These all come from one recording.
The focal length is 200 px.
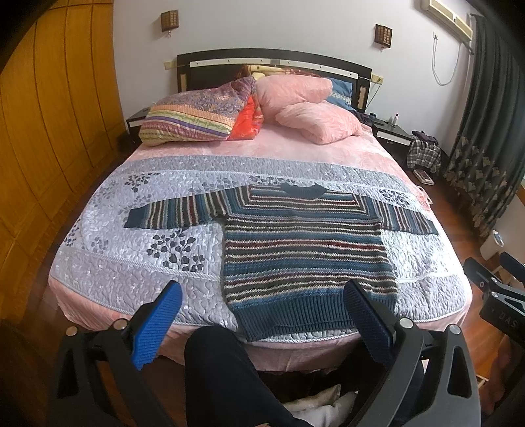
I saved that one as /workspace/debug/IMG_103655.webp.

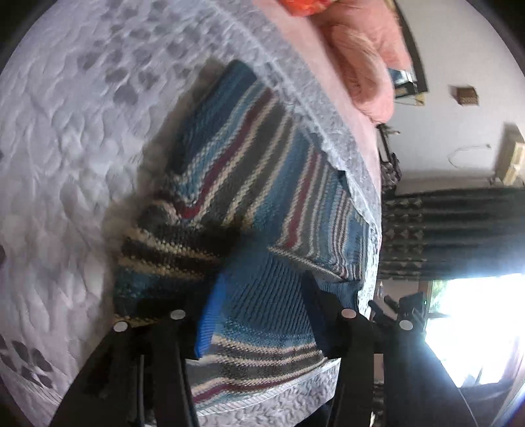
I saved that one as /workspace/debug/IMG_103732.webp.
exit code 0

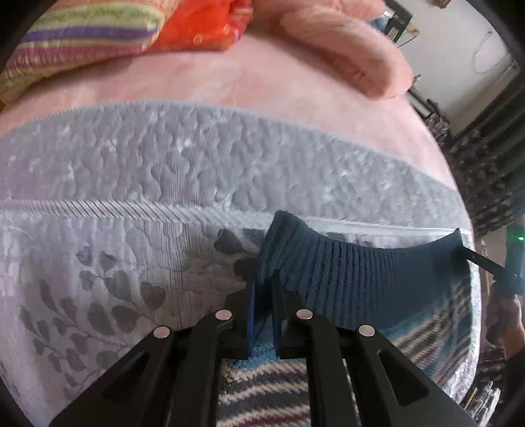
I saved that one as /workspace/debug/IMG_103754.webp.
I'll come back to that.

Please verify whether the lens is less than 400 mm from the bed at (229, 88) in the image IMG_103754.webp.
Yes.
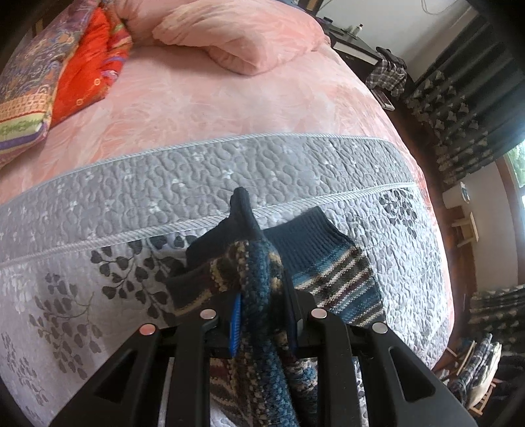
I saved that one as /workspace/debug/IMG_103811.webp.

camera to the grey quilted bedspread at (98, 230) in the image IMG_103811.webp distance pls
253 mm.
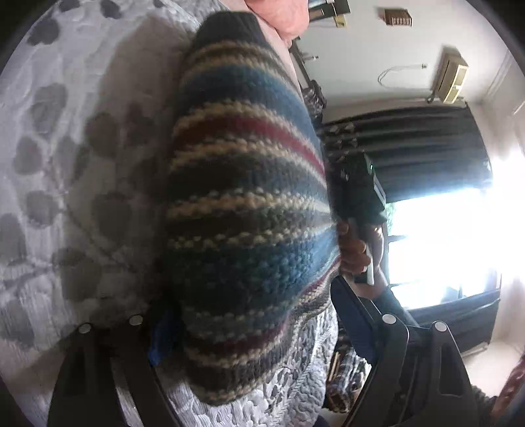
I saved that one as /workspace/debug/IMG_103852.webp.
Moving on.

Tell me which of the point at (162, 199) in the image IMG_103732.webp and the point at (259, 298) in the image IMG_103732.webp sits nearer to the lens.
The point at (162, 199) in the image IMG_103732.webp.
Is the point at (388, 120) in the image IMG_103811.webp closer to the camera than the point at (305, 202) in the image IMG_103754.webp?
No.
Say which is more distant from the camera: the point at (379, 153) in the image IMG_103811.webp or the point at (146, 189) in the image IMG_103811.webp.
The point at (379, 153) in the image IMG_103811.webp.
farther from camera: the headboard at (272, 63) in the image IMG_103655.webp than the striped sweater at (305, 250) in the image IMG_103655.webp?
Yes.
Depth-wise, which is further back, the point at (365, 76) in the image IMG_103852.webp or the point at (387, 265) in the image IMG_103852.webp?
The point at (387, 265) in the image IMG_103852.webp.
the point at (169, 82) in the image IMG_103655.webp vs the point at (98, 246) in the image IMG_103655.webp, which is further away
The point at (169, 82) in the image IMG_103655.webp.
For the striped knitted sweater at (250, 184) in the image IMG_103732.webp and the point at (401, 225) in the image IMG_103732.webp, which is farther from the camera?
The point at (401, 225) in the image IMG_103732.webp.
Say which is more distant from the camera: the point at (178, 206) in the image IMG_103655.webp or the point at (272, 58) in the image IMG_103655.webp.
The point at (272, 58) in the image IMG_103655.webp.
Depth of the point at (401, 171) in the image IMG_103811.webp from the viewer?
507 mm.
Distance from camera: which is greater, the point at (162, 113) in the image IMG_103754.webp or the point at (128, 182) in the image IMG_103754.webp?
The point at (162, 113) in the image IMG_103754.webp.
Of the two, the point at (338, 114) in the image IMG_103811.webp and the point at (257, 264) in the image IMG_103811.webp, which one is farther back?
The point at (338, 114) in the image IMG_103811.webp.
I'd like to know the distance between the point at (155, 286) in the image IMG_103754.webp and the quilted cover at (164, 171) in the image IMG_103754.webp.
106 mm.
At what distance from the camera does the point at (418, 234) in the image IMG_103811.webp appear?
451 mm.
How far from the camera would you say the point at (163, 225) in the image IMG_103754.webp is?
155 mm.
